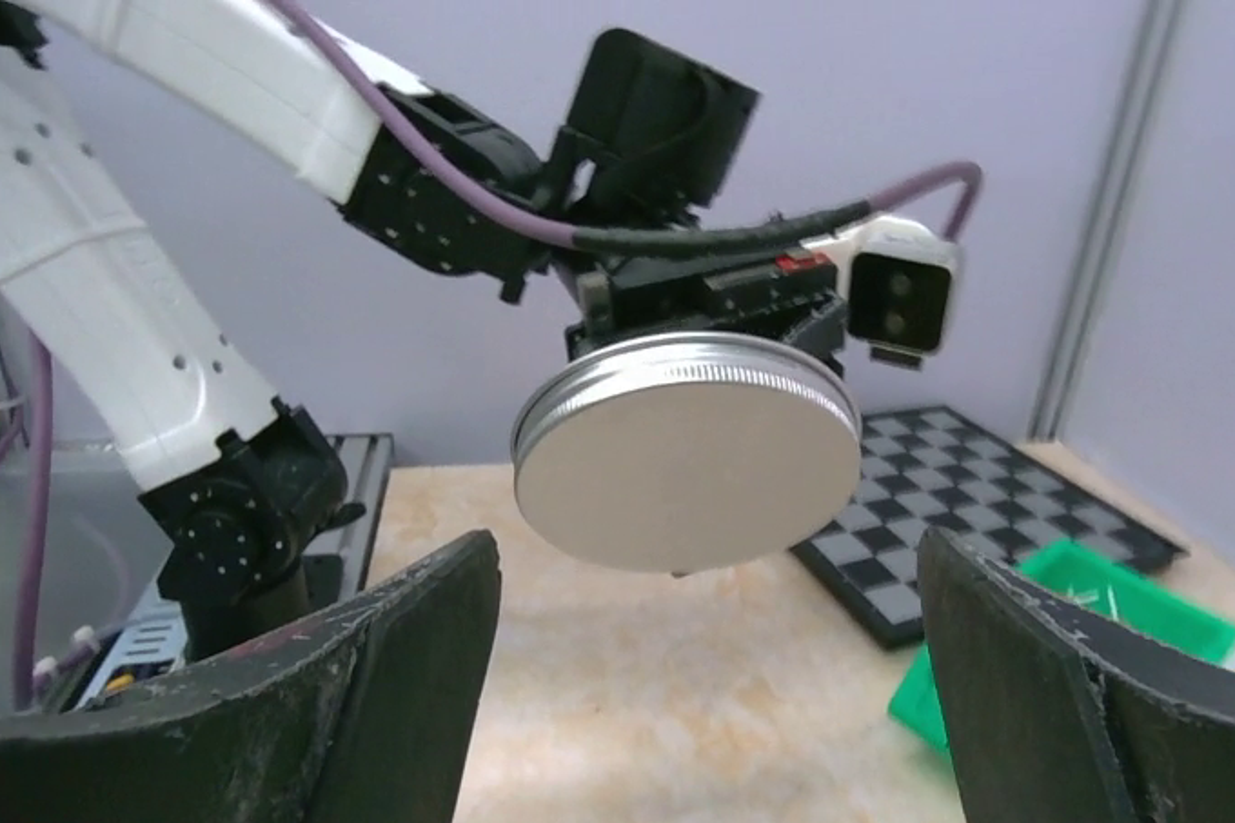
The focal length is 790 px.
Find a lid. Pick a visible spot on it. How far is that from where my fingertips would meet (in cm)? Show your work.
Where the fingertips would meet: pixel (711, 550), depth ≈ 14.9 cm
Lid: pixel (687, 476), depth ≈ 18.1 cm
Ahead = object depth - fingertip depth = 18.1 - 14.9 = 3.2 cm
Right of the fingertips ≈ -0.6 cm
Down from the fingertips ≈ -1.2 cm
Straight-line distance = sqrt(ahead^2 + right^2 + down^2) = sqrt(3.2^2 + (-0.6)^2 + (-1.2)^2) = 3.5 cm
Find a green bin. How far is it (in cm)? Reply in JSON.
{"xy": [1172, 614], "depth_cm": 48.4}
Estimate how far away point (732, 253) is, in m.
0.279
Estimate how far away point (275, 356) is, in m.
0.687
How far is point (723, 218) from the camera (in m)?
0.736
